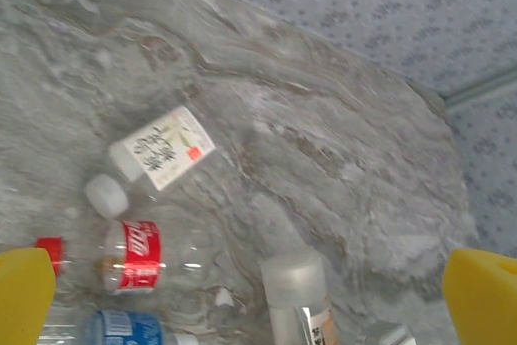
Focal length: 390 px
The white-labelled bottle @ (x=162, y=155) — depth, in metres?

about 0.374 m

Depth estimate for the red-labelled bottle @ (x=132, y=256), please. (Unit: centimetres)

about 31.5 cm

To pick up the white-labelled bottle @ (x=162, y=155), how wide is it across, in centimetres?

about 5.9 cm

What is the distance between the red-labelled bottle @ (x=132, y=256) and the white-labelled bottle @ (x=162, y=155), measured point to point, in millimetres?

about 98 mm

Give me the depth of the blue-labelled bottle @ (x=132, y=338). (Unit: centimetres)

about 29.3 cm

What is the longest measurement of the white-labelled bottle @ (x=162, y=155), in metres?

about 0.091 m

